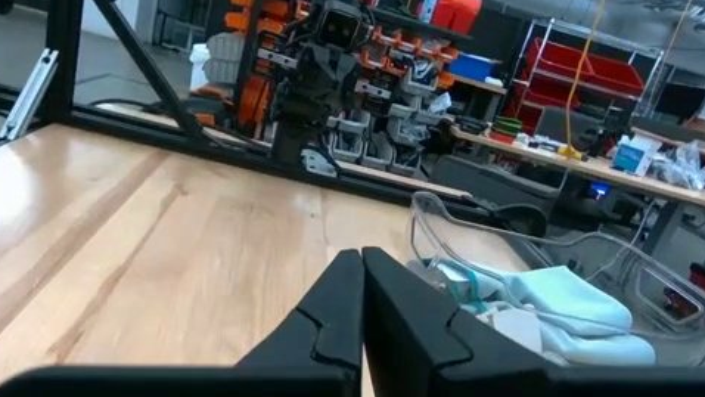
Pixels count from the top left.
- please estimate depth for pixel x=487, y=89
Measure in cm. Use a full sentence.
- The estimated depth of pixel x=487, y=89 from the camera is 361.9 cm.
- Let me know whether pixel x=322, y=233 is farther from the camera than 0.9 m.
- Nope.
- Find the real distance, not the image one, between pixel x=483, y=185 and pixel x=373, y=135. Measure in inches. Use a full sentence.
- The distance from pixel x=483, y=185 to pixel x=373, y=135 is 25.8 in.
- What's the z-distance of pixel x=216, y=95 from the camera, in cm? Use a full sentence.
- The estimated depth of pixel x=216, y=95 from the camera is 254.8 cm.
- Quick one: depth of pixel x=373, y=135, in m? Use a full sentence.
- The z-distance from the camera to pixel x=373, y=135 is 2.490 m.
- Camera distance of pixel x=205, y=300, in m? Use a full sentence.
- From the viewpoint of this photo, pixel x=205, y=300 is 0.403 m away.
